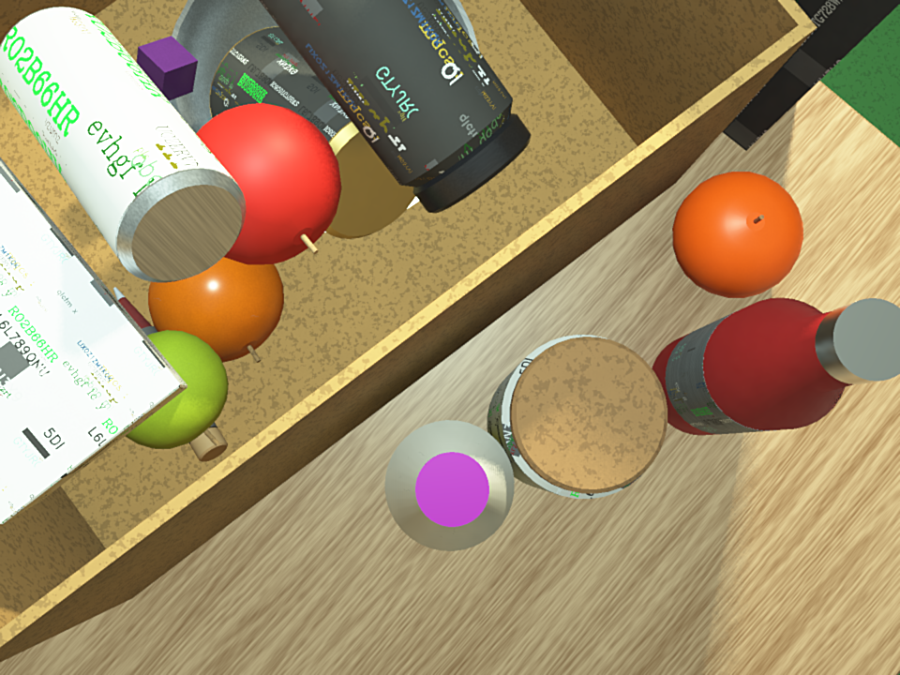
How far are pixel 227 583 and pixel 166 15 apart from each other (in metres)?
0.341

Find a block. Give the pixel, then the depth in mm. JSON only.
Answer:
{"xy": [168, 67], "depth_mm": 513}

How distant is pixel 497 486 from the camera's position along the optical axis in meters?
0.435

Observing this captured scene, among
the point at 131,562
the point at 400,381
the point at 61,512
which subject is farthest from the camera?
the point at 61,512

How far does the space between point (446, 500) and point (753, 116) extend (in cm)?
30.4

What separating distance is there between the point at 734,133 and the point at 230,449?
1.154ft

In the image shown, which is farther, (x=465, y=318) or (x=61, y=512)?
(x=61, y=512)

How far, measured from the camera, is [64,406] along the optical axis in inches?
15.03

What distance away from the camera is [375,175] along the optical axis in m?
0.498

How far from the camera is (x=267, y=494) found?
56.8 cm

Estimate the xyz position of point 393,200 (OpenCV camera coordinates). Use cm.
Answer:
(-3.0, -7.2, 51.7)

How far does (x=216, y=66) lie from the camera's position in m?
0.577

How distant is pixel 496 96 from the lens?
437 millimetres

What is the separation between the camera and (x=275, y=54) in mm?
515

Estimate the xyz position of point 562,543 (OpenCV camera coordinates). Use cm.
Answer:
(6.5, 11.9, 57.2)

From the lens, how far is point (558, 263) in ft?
1.744

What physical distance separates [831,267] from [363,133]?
1.016 ft

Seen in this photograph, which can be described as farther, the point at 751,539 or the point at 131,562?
the point at 751,539
